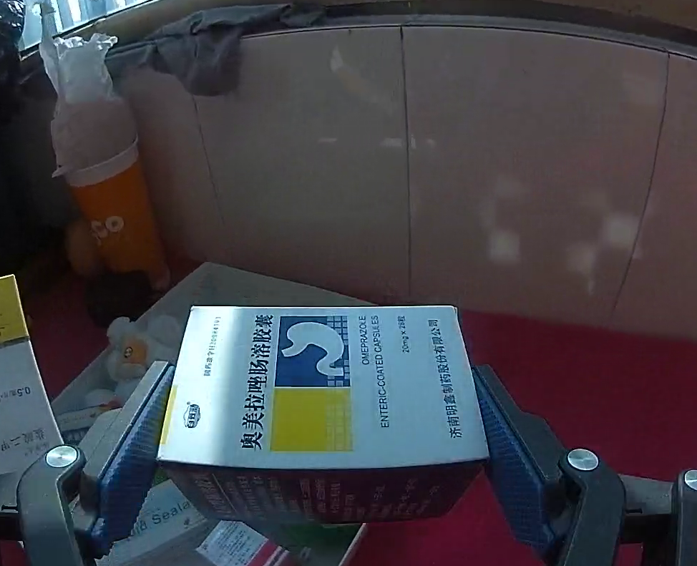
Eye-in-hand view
What depth does the camera see point (97,63) at, in mm? -> 301
i need the depth for point (355,0)
Report lengths in mm. -> 300
Please report the distance between the lens and point (461,38). Report lengths in mm. -> 268
